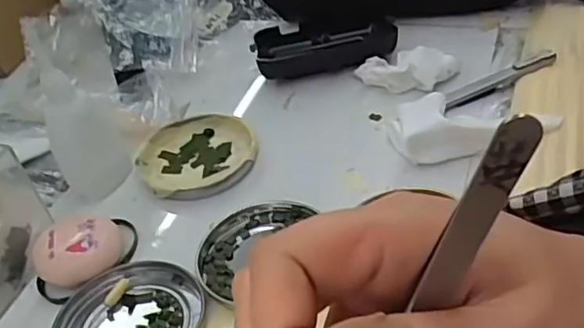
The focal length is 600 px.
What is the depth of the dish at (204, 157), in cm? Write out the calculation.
Edges: (139, 176), (255, 137)
Physical size ~ 8.4 cm
Size in the image = sqrt((255 - 139)**2 + (176 - 137)**2) = 122 px
Depth = focal length * physical size / size in the image = 600 * 8.4 / 122 = 41.3 cm
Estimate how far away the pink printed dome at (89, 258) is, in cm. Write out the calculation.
Edges: (36, 286), (132, 224)
Physical size ~ 6.6 cm
Size in the image = sqrt((132 - 36)**2 + (286 - 224)**2) = 114 px
Depth = focal length * physical size / size in the image = 600 * 6.6 / 114 = 34.7 cm
